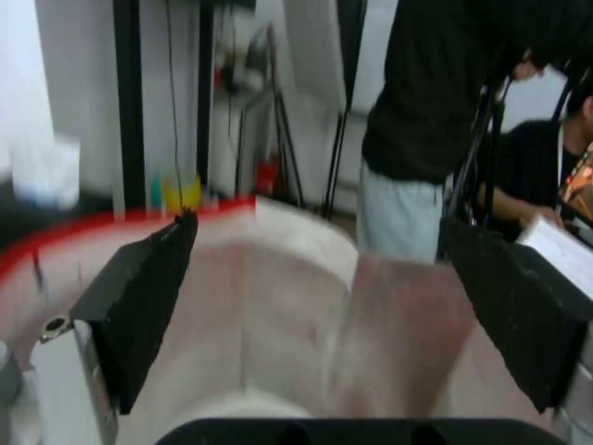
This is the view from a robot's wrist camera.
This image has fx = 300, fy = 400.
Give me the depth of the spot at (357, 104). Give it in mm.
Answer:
Its depth is about 2487 millimeters.
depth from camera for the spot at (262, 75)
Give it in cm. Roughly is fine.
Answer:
Somewhere near 224 centimeters.
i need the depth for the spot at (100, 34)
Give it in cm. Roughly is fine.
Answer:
72 centimeters, roughly.
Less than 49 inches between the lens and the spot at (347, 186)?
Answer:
nope
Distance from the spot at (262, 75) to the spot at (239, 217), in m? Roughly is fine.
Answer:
roughly 2.17 meters
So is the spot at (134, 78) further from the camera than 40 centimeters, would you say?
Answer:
yep
